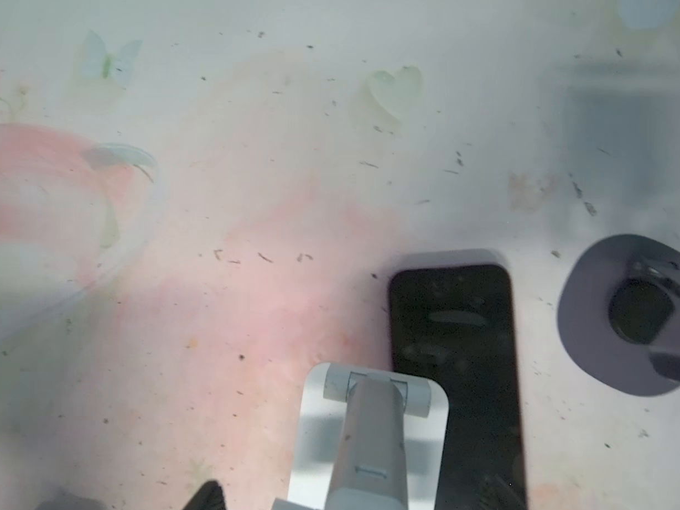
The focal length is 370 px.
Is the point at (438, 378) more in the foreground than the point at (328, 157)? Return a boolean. true
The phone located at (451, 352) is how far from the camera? 0.209 meters
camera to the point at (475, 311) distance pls 0.210 meters
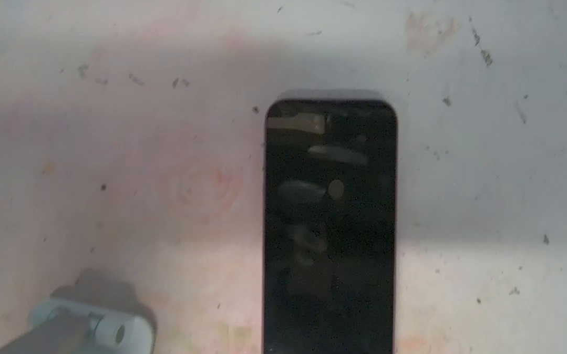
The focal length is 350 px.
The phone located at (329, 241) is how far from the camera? 0.186 meters
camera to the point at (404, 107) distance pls 0.206 meters
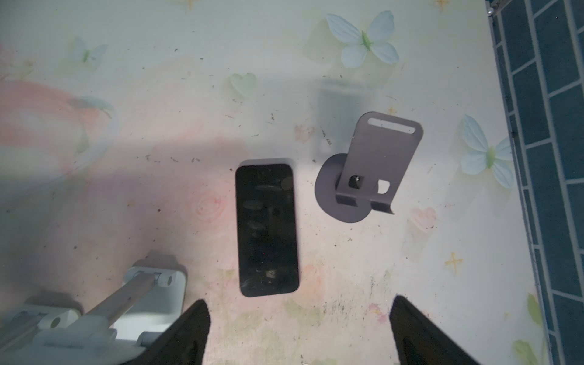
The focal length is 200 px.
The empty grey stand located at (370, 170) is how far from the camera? 0.199 meters
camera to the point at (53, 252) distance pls 0.230 meters
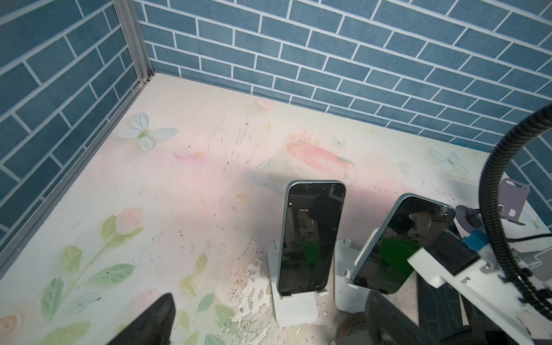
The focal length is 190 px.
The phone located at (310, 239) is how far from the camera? 0.235 meters
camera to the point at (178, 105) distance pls 0.496 meters
